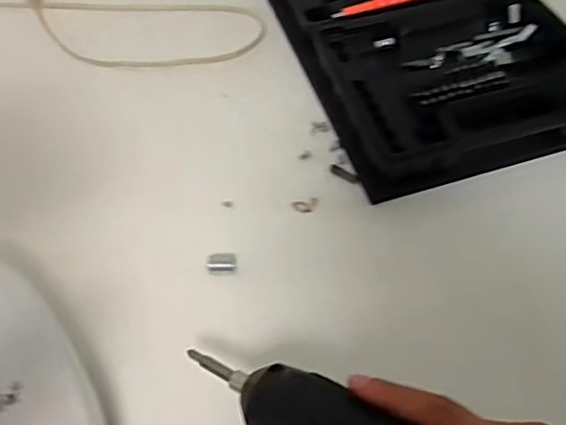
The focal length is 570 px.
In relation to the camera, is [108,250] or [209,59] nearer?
[108,250]

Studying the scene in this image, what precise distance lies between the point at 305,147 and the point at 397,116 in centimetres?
7.6

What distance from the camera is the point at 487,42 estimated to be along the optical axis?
49.0 centimetres

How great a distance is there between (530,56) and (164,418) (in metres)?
0.396

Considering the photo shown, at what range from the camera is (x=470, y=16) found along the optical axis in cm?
50.9

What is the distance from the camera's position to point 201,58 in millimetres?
521

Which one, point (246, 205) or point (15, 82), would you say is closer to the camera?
point (246, 205)

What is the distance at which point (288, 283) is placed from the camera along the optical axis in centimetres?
39.2

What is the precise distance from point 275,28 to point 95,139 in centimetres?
20.3

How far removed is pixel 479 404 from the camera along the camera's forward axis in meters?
1.171

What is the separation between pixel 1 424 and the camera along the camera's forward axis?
0.302 meters

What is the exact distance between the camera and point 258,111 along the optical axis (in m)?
0.484

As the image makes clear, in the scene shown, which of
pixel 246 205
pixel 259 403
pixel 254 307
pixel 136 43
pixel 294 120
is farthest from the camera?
pixel 136 43

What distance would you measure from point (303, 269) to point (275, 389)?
0.429ft

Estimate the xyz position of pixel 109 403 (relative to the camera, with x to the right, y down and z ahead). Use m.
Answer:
(-0.102, 0.110, 0.347)

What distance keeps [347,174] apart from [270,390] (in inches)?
7.94

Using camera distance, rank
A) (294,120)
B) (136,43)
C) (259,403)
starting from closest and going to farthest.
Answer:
(259,403) → (294,120) → (136,43)

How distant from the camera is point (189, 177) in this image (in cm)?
43.8

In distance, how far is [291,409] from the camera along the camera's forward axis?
27.0 centimetres

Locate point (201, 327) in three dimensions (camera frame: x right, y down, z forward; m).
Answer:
(-0.052, 0.072, 0.373)

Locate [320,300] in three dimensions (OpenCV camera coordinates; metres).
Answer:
(0.025, 0.057, 0.386)

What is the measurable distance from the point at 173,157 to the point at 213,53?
12.9 cm

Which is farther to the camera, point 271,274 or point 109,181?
point 109,181
